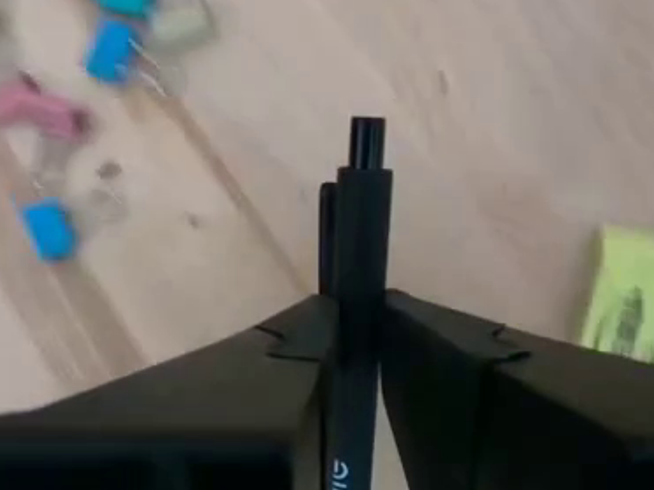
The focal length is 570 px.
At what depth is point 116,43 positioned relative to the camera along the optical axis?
14.6cm

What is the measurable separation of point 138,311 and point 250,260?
0.110ft

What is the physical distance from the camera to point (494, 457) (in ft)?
0.208

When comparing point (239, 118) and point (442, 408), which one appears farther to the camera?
point (239, 118)

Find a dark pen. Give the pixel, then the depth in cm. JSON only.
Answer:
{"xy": [348, 253], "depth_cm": 9.9}

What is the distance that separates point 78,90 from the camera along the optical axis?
15.2 centimetres

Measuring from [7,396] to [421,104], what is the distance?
136 millimetres

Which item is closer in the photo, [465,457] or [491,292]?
[465,457]

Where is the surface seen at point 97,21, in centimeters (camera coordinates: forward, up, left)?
(15.1, 6.2, 6.3)

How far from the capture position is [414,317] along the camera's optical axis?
0.278 ft

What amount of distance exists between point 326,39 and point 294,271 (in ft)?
0.201

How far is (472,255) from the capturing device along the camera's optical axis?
14.5cm

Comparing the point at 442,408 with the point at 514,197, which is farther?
the point at 514,197

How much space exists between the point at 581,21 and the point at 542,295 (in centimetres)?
6.9

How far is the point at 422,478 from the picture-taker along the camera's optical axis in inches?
3.33

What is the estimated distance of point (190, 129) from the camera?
150 mm

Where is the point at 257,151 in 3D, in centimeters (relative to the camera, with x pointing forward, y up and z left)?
(14.8, 2.5, 1.8)

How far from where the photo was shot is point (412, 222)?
146 mm
